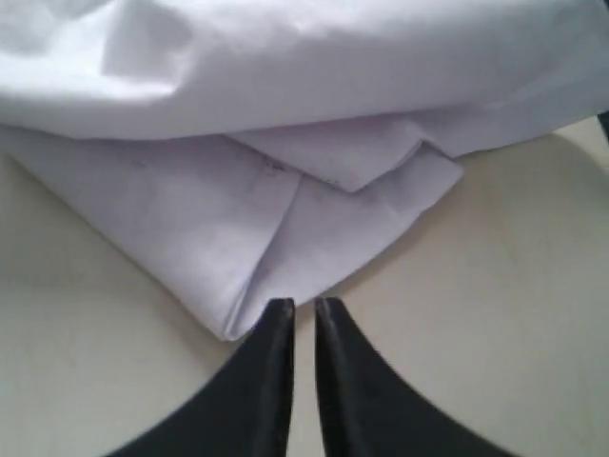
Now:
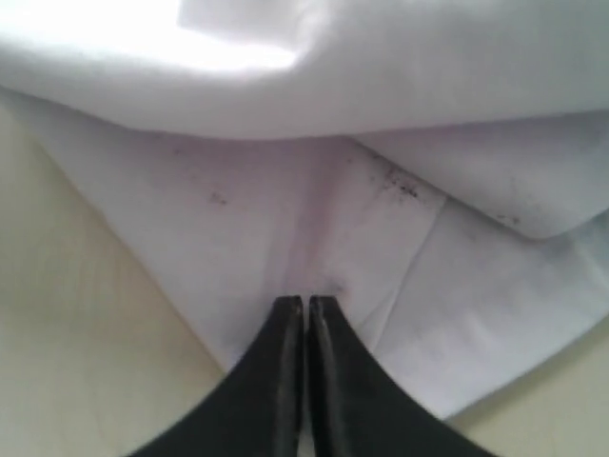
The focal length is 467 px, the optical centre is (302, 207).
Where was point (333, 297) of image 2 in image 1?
moved
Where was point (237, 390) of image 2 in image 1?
on the gripper
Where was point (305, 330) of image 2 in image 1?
on the gripper
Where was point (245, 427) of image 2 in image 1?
on the gripper
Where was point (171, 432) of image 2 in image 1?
on the gripper
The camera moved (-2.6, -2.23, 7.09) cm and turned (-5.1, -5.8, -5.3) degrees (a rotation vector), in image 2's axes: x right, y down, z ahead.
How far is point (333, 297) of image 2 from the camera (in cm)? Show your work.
Same point in image 1: it moved, so can't triangulate
Depth by eye ~ 11.5 cm
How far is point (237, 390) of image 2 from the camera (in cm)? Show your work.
Same point in image 1: it moves with the camera, so can't triangulate
Depth by eye ~ 7.5 cm
